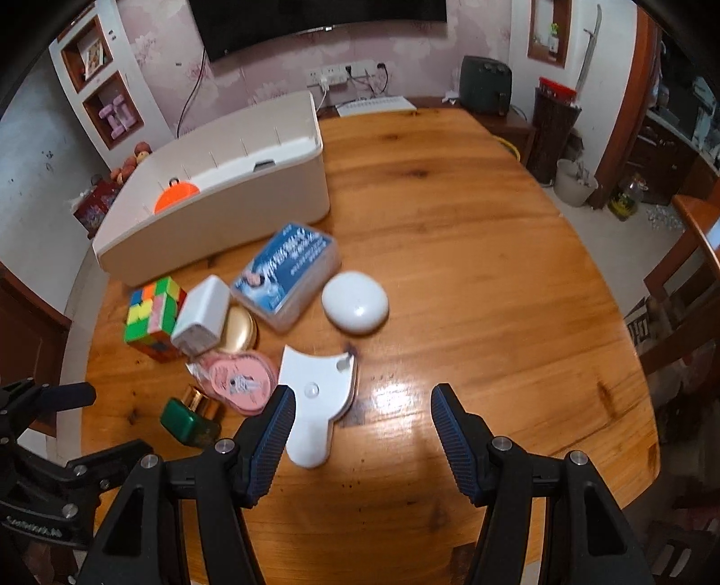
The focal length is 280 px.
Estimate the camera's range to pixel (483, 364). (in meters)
0.195 m
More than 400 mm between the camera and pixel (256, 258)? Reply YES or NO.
NO
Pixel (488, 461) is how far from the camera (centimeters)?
7.0 cm
